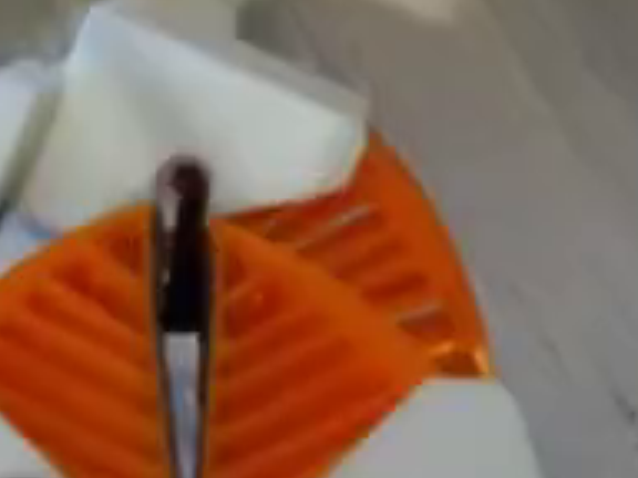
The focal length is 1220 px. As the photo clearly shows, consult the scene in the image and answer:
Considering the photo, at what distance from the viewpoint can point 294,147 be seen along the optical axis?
21.6 cm

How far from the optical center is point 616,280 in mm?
384

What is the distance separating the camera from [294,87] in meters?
0.216

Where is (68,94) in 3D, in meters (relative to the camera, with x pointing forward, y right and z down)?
(0.209, -0.044, -0.025)

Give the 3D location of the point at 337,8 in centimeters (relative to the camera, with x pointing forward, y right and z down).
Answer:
(37.1, 0.5, -7.0)

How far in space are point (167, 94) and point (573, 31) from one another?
7.23 inches

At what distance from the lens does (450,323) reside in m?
0.220

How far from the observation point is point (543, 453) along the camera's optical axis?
40.3cm

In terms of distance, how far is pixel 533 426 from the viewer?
15.79 inches

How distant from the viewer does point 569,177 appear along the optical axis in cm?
37.7

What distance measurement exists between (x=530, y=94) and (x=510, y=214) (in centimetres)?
3.8

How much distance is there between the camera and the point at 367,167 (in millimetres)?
220

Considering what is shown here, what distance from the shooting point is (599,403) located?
39.6cm

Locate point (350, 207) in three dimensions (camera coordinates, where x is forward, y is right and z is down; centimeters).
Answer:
(22.0, 0.5, -0.6)
